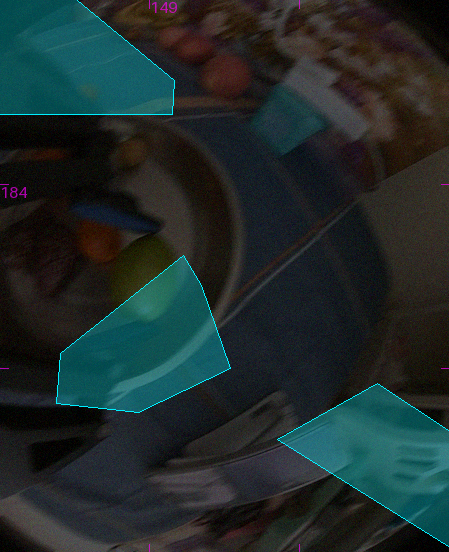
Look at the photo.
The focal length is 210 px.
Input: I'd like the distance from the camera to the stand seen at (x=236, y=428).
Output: about 15.6 cm
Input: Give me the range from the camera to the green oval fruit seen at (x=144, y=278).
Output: about 10.4 cm
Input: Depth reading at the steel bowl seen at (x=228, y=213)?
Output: about 16.1 cm
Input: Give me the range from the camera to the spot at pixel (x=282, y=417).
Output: about 15.9 cm
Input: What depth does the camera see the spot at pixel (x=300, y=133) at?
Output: about 19.9 cm
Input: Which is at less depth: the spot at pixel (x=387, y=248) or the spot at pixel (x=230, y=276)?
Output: the spot at pixel (x=230, y=276)
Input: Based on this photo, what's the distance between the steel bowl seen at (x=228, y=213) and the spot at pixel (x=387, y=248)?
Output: about 35.4 cm
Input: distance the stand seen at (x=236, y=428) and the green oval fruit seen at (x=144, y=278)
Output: about 15.9 cm
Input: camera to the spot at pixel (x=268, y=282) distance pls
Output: about 19.5 cm
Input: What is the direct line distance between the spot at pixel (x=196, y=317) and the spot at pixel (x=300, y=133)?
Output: about 23.9 cm
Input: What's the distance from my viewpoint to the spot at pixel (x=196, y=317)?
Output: about 14.3 cm
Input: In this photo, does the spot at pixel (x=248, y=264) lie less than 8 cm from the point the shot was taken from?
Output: nope
